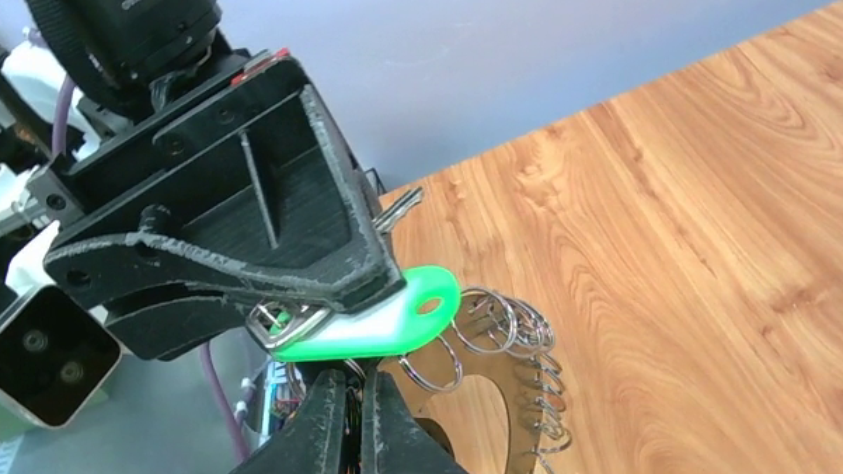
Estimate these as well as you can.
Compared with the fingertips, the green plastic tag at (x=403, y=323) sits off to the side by 1.6 centimetres to the right.
